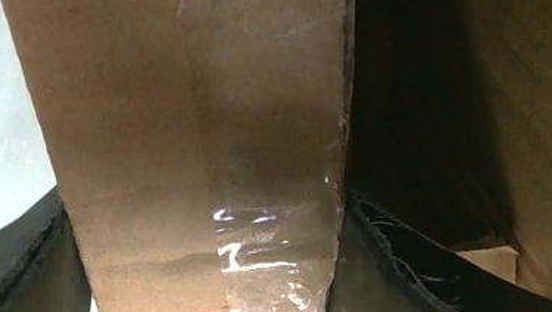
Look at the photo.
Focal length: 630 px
<question>Is it the point at (x=97, y=27) or the point at (x=171, y=193) that's farther from the camera? Use a full sentence.</question>
<answer>Of the two, the point at (x=97, y=27) and the point at (x=171, y=193), the farther is the point at (x=171, y=193).</answer>
<question>Tell me the distance from the viewpoint to the point at (x=118, y=46). Use centimetres. A rough figure will do. Use a full sentence.</question>
<answer>Looking through the camera, the point at (x=118, y=46) is about 8 cm away.</answer>
<question>The point at (x=3, y=114) is how far from the camera? Use centimetres. A rough figure will do. Use a full sentence.</question>
<answer>The z-distance from the camera to the point at (x=3, y=114) is 22 cm.</answer>
<question>checking depth order, the point at (x=474, y=66) or the point at (x=8, y=283) nearer the camera? Use a full sentence.</question>
<answer>Of the point at (x=474, y=66) and the point at (x=8, y=283), the camera is closer to the point at (x=8, y=283).</answer>
<question>I'd like the distance from the camera to the point at (x=256, y=102). Use centimetres. A rough figure will do. Use a full sentence.</question>
<answer>The depth of the point at (x=256, y=102) is 10 cm.</answer>
